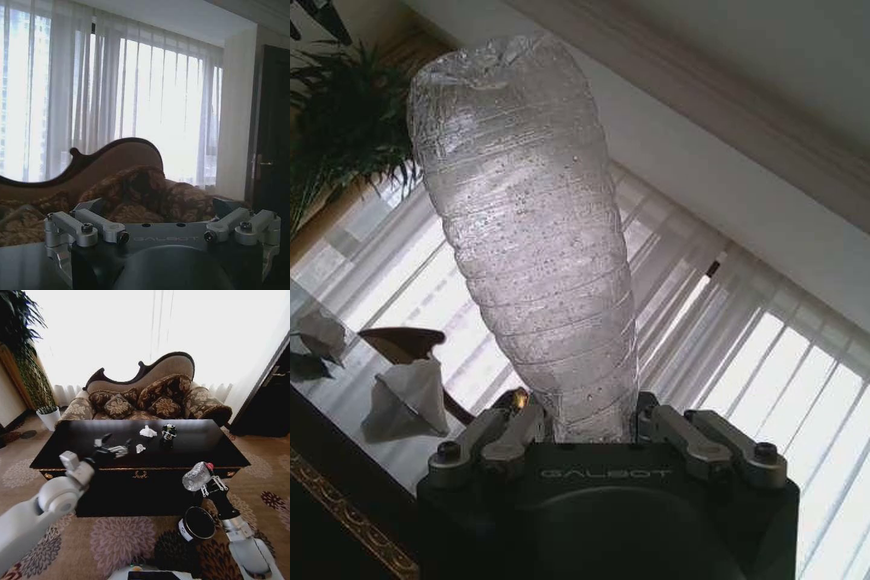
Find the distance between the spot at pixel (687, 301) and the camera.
Seen from the camera, the spot at pixel (687, 301) lies at a depth of 2.72 m.
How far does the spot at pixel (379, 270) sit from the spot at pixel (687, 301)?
A string stretched from the spot at pixel (687, 301) to the spot at pixel (379, 270) would measure 1.77 m.
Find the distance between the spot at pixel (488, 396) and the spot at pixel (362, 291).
The estimated distance from the spot at pixel (362, 291) to the spot at pixel (488, 396) is 0.94 m.
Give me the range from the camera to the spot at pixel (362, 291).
The z-distance from the camera to the spot at pixel (362, 291) is 2.64 m.
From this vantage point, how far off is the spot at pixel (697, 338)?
The scene depth at the spot at pixel (697, 338) is 2.67 m.
